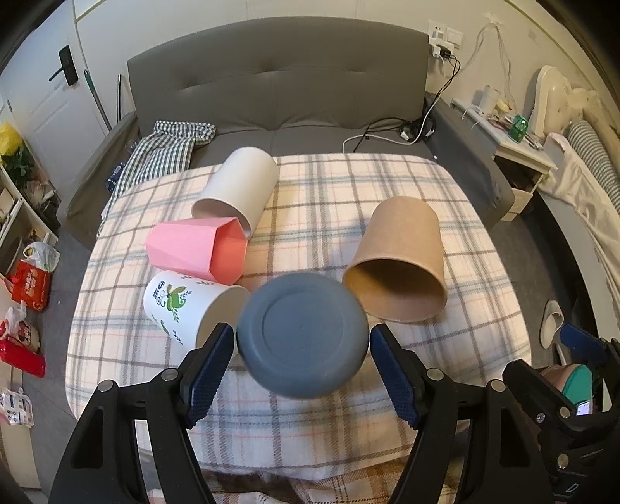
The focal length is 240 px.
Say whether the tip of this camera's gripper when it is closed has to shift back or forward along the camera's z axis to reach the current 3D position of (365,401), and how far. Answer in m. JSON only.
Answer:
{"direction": "forward", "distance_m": 0.045}

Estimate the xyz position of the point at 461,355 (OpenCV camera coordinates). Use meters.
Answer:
(0.161, 0.090, 0.188)

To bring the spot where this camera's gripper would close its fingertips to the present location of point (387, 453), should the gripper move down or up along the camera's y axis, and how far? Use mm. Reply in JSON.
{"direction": "down", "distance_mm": 123}

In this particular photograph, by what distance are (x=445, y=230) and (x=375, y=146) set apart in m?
0.573

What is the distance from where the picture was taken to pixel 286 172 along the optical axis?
0.329m

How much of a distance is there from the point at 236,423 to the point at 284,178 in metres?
0.305

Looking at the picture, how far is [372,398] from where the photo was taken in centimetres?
17.6

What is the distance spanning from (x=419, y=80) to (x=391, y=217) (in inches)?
33.91

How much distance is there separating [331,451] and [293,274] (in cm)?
15.3

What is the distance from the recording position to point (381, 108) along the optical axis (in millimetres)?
720

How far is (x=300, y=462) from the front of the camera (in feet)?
0.477

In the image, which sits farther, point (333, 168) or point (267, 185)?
point (333, 168)

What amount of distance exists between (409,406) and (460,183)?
0.770 metres

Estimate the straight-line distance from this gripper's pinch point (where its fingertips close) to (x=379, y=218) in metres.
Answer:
0.123

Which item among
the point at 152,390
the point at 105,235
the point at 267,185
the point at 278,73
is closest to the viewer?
the point at 152,390

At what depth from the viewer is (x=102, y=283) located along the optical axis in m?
0.238

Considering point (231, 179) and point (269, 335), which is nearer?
point (269, 335)

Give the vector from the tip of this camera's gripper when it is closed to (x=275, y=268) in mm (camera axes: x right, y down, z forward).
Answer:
(-27, -32, 116)

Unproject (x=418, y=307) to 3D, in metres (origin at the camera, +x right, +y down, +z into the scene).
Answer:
(0.110, 0.039, 0.202)

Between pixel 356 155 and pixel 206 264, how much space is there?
29.6cm

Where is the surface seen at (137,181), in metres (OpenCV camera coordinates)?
(-0.533, -0.274, 0.604)

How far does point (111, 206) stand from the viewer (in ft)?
1.879

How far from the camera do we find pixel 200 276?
0.188 metres

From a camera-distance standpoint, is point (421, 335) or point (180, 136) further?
point (180, 136)

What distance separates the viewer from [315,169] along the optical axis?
1.090ft

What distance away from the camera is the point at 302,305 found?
0.113m

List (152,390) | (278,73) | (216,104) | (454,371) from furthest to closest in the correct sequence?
(216,104)
(278,73)
(454,371)
(152,390)
